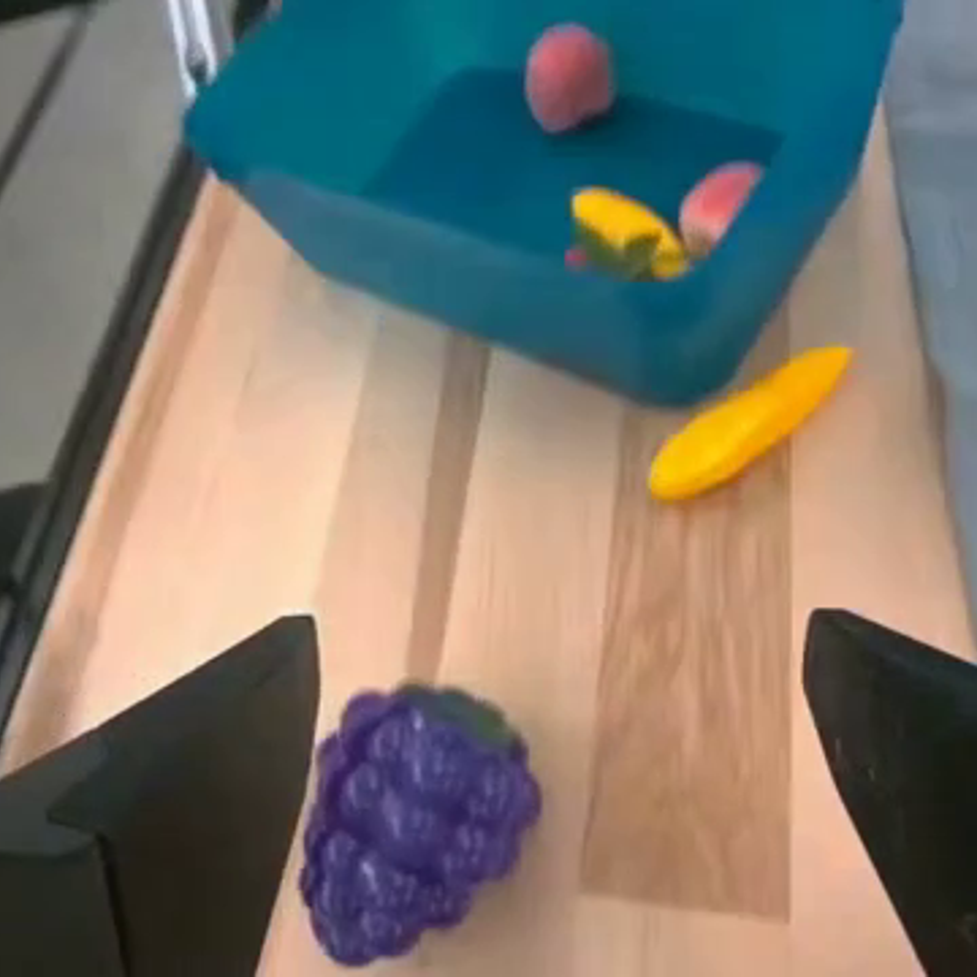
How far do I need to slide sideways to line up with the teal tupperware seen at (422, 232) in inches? 1.0 inches left
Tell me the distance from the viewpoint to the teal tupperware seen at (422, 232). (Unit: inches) 8.8 inches
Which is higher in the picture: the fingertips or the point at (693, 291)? the point at (693, 291)
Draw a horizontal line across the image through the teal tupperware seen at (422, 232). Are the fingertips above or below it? below
